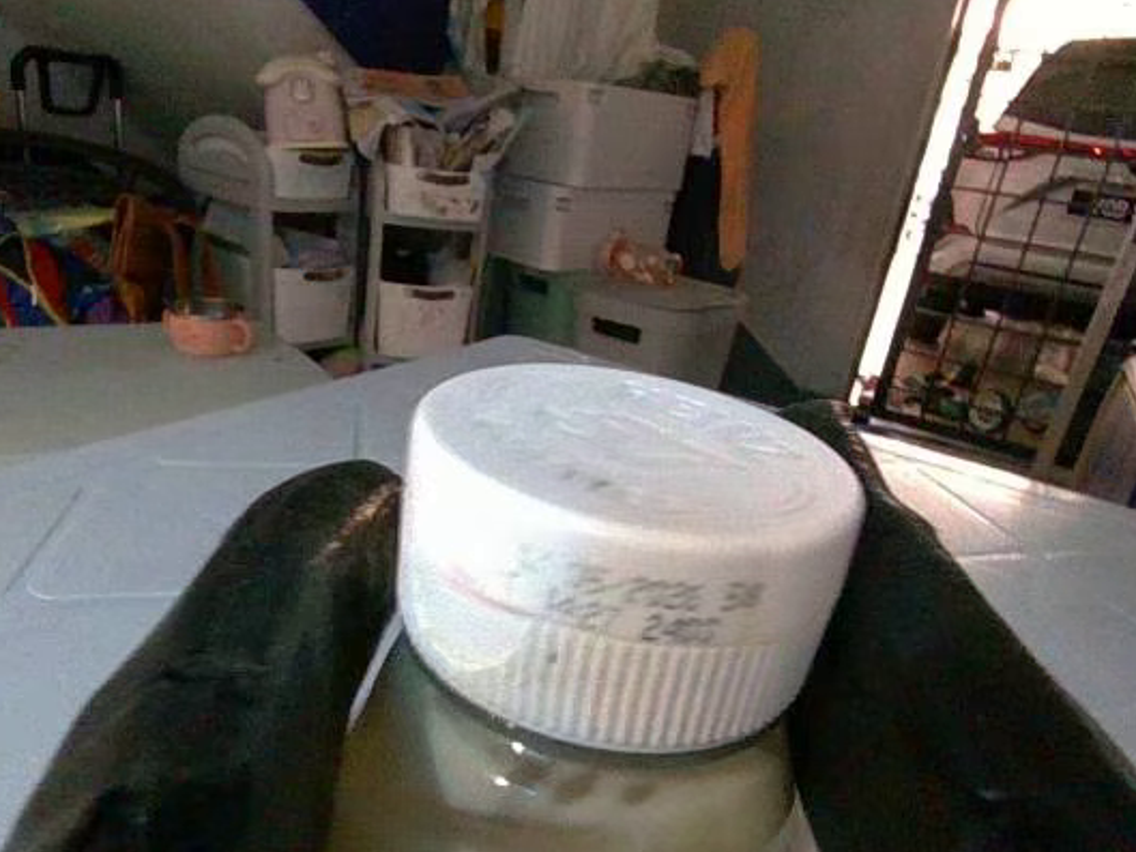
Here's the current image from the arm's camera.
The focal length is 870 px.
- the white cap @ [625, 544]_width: 3.6 cm
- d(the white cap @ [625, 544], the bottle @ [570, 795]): 2.3 cm
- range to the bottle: 6.9 cm
